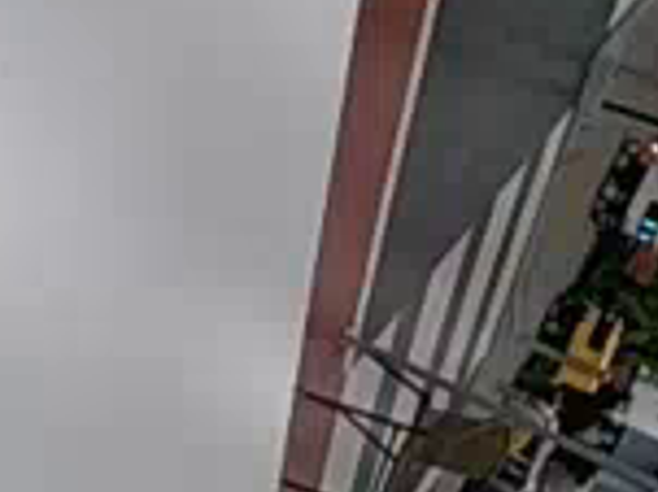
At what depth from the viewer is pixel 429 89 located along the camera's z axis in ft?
11.74

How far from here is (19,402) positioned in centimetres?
38.1

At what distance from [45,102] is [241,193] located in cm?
18.6

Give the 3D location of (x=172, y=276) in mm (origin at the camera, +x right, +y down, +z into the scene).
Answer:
(-79, 15, 464)

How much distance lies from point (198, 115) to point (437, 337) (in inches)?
195.72

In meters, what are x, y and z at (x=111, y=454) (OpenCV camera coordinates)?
(-0.114, 0.109, 0.478)

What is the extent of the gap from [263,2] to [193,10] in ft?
0.19

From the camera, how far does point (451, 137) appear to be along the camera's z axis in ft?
13.36

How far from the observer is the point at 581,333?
27.807ft

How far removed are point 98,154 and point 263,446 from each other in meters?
0.40

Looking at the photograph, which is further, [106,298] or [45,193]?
[106,298]

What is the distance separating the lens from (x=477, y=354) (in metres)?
6.53

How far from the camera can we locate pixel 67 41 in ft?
1.06

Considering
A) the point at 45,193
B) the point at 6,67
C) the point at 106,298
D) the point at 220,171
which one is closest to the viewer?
the point at 6,67

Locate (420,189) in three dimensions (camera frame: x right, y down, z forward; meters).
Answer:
(0.353, -0.223, 3.948)

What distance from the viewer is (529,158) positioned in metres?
5.54

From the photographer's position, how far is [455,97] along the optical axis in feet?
12.82

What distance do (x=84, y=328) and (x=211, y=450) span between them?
232 millimetres

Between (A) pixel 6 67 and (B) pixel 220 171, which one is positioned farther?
(B) pixel 220 171

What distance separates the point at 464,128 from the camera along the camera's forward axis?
4188mm

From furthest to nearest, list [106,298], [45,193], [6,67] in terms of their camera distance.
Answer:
1. [106,298]
2. [45,193]
3. [6,67]

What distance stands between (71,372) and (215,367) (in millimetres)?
159
